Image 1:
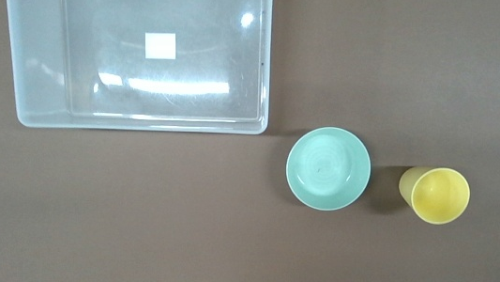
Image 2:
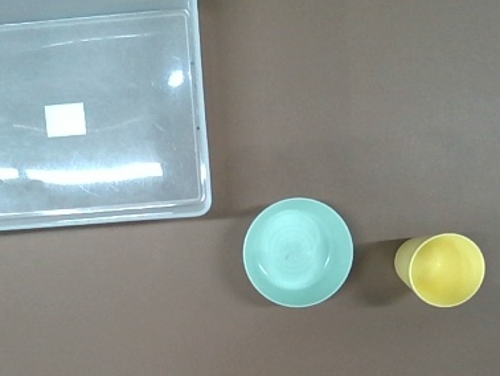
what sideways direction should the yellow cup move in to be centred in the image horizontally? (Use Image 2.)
left
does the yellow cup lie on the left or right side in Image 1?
right
